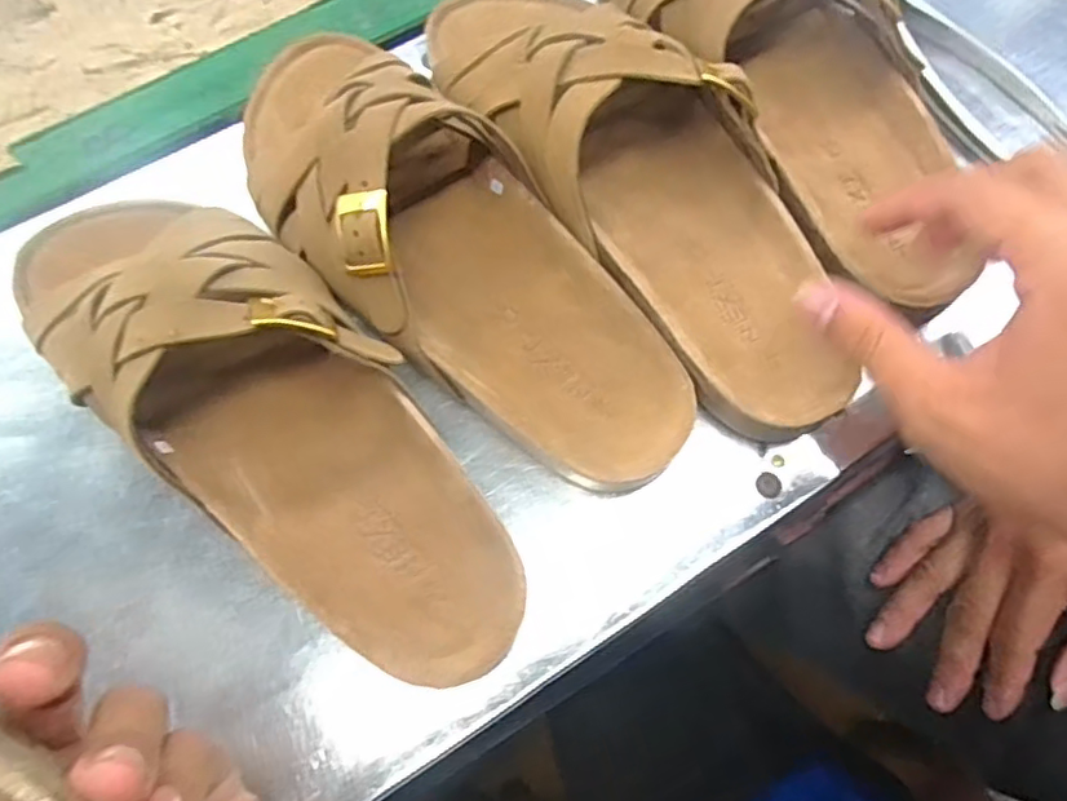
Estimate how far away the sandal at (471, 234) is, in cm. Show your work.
Endpoints: (269, 66), (676, 456)
Physical size ≈ 23.5 cm
Size in pixels = √((676 - 269)² + (456 - 66)²) = 564 px
Focal length ≈ 740 px
Distance = focal length × physical size / size in pixels = 740 × 23.5 / 564 = 30.8 cm
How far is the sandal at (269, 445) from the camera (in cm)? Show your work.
Endpoints: (45, 227), (512, 647)
Physical size ≈ 24.1 cm
Size in pixels = √((512 - 45)² + (647 - 227)²) = 628 px
Distance = focal length × physical size / size in pixels = 740 × 24.1 / 628 = 28.4 cm
